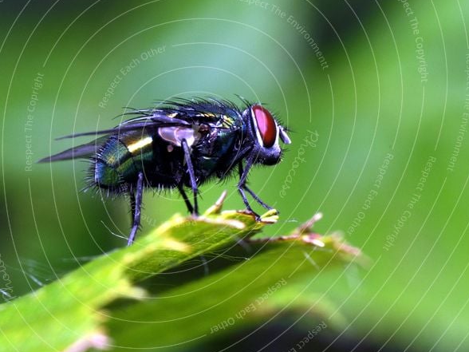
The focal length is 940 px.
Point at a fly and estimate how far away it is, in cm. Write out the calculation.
Position in the image: (180, 152)
Opposite edges: (39, 161), (285, 135)
Apparent size = √((285 − 39)² + (161 − 135)²) = 247 px
True size ≈ 1.0 cm
Distance from the camera = focal length × true size ÷ apparent size = 940 × 1.0 ÷ 247 = 3.8 cm
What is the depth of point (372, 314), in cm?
3.7
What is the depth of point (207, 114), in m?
0.038
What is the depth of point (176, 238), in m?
0.028
